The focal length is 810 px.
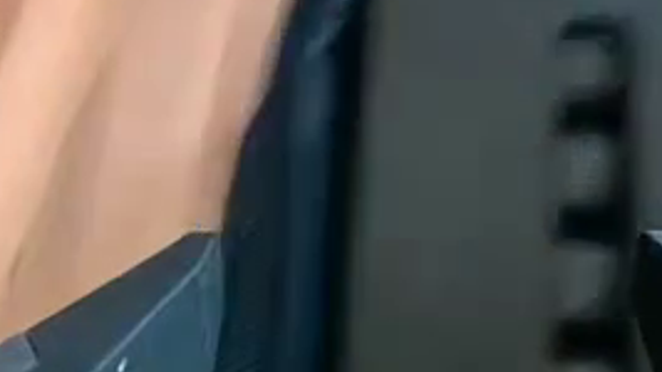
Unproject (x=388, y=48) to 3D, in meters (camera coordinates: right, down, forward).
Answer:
(0.011, -0.027, 0.158)

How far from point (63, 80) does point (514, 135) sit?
125 millimetres

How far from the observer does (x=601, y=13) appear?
6.56 inches

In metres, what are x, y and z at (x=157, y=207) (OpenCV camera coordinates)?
(-0.044, 0.005, 0.208)

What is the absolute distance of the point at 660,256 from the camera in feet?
0.321

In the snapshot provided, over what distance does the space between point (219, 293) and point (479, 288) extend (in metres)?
0.056

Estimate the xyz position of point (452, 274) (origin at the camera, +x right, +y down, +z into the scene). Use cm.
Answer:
(2.2, 1.5, 14.3)

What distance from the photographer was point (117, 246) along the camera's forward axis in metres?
0.202

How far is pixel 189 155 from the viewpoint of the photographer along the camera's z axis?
215 millimetres

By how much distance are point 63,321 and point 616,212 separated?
0.355 ft

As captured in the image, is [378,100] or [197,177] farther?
[197,177]

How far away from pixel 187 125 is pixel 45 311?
0.196ft

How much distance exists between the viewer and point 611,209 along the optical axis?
151 mm

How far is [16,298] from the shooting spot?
0.629ft

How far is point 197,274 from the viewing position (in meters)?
0.092

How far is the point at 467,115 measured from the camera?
0.154m

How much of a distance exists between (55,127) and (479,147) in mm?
116

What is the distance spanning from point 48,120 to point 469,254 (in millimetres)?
122

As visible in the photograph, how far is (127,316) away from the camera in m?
0.078
